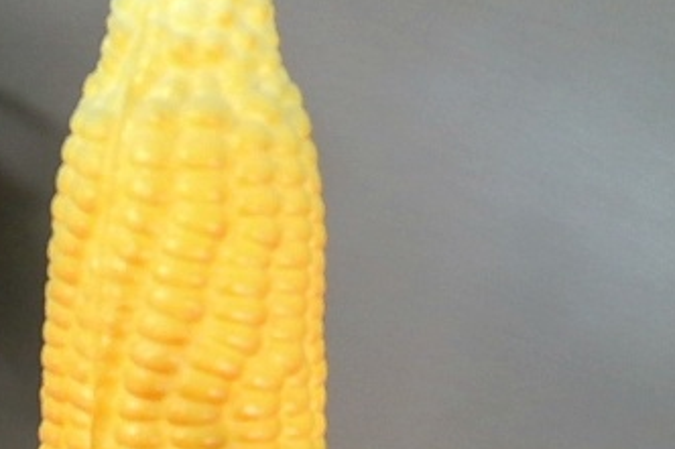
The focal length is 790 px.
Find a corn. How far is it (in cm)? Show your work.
Location: (183, 364)
Edges: (45, 325), (322, 325)
Apparent size = 322 - 45 = 277 px
True size ≈ 4.1 cm
Distance = focal length * true size / apparent size = 790 * 4.1 / 277 = 11.7 cm
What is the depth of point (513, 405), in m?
0.38
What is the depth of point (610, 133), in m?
0.34
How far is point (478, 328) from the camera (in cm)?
37.4
